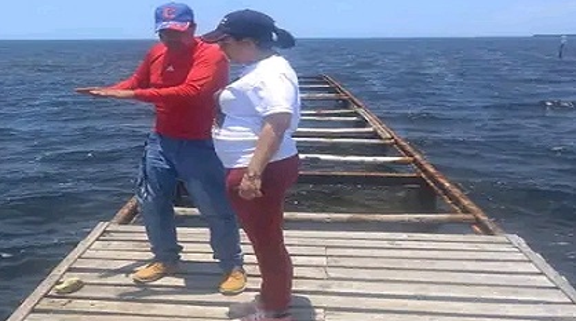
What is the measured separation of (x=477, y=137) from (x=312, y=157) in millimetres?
13403

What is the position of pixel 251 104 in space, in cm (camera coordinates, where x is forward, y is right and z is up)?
(417, -22, 33)

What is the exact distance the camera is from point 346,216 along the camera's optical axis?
301 inches

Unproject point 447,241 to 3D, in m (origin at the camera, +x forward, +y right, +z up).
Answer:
(6.90, 1.43, -0.73)

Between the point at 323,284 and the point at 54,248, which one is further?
the point at 54,248

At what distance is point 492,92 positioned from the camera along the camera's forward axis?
40.4m

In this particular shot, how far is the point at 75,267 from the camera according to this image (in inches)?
230

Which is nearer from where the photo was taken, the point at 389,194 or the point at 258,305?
the point at 258,305

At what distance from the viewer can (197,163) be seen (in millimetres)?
5122

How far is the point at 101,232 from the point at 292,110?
341cm

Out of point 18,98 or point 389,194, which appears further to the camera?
point 18,98

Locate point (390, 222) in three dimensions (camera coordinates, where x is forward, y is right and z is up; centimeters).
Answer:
(760, 103, -62)

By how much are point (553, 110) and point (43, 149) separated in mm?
21531

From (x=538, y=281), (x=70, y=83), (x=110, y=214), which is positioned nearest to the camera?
(x=538, y=281)

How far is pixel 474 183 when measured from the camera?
1665cm

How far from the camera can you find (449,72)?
6069cm

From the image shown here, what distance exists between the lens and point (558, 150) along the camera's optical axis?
21.4 metres

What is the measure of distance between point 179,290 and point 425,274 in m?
1.95

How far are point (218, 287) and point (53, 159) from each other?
577 inches

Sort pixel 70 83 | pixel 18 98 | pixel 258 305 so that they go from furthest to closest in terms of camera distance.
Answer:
pixel 70 83 > pixel 18 98 > pixel 258 305

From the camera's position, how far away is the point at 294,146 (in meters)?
4.45

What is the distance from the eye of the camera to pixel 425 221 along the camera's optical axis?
25.0ft

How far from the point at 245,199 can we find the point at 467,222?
4.24 metres
